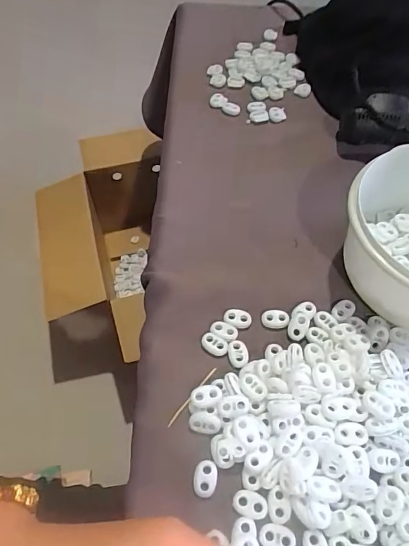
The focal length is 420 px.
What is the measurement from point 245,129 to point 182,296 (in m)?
0.24

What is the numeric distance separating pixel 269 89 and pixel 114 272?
1.921 ft

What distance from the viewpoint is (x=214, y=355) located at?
0.33 meters

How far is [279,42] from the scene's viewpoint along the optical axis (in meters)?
0.57

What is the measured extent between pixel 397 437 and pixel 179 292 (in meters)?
0.19

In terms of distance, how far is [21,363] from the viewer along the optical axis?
3.875 feet

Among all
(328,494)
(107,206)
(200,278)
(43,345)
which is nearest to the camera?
(328,494)

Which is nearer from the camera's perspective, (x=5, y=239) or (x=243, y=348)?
(x=243, y=348)

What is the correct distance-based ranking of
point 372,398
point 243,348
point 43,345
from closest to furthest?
point 372,398 < point 243,348 < point 43,345

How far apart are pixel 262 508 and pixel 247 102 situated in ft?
1.40

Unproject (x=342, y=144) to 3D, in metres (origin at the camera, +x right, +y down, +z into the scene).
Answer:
(0.151, -0.140, 0.461)

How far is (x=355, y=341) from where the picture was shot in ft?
1.03

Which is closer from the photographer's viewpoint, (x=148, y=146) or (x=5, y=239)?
(x=148, y=146)

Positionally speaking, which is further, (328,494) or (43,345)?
(43,345)

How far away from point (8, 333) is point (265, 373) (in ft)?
3.45

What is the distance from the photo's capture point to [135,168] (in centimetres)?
93.3

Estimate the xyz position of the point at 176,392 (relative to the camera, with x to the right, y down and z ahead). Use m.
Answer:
(-0.020, 0.088, 0.311)

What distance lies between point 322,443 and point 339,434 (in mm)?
15

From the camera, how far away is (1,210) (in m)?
1.05

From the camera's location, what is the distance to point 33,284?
114.3 centimetres

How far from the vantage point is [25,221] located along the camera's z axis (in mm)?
1054

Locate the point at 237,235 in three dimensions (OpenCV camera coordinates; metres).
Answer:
(0.031, -0.035, 0.399)

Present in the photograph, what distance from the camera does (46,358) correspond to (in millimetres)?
1162
